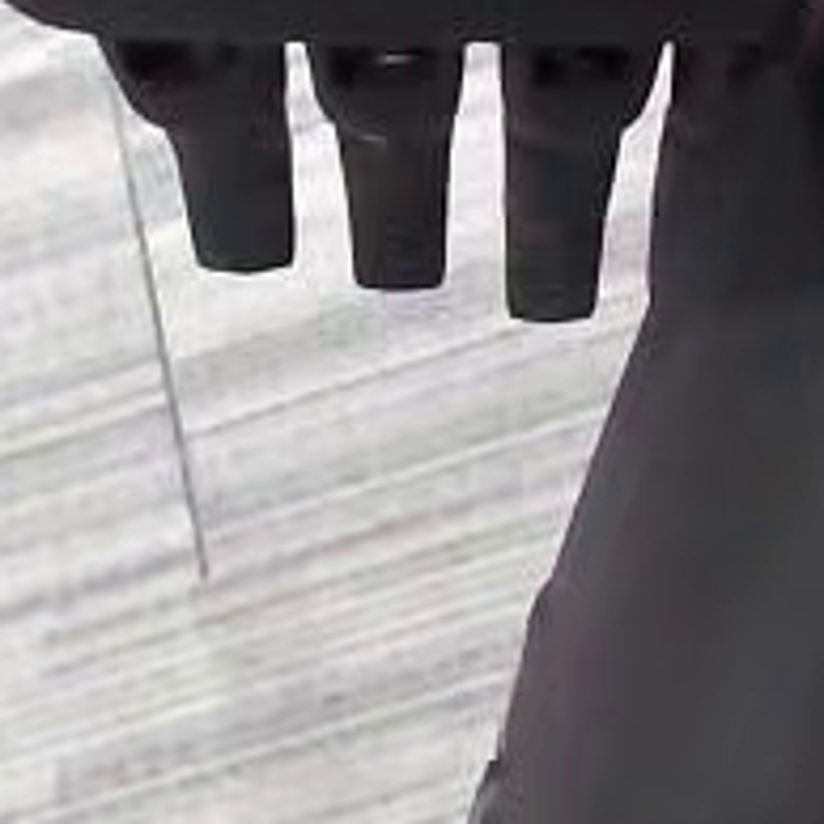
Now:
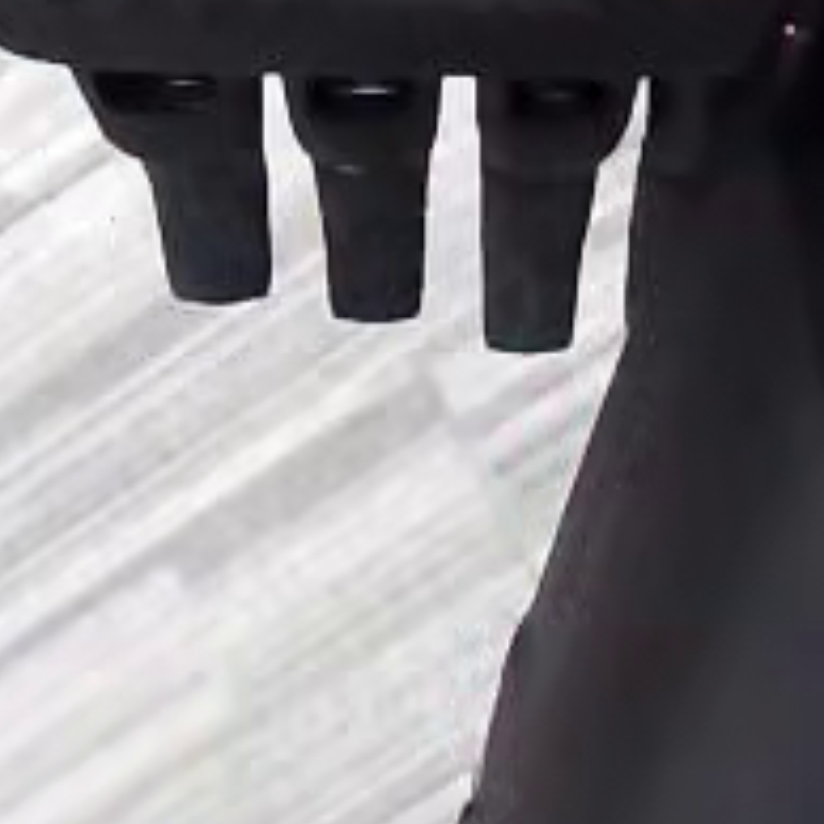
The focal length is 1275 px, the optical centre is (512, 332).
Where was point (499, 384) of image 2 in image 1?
out of view
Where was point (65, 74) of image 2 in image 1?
moved
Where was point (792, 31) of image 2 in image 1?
on the gripper
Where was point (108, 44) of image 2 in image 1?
on the gripper
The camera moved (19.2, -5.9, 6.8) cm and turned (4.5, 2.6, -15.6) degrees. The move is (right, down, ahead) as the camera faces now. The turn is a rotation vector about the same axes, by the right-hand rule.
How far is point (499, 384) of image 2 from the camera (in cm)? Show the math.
Same point in image 1: out of view, so can't triangulate
Estimated depth ≈ 70.0 cm
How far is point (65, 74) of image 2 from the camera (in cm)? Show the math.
Same point in image 1: it moved, so can't triangulate
Estimated depth ≈ 6.8 cm
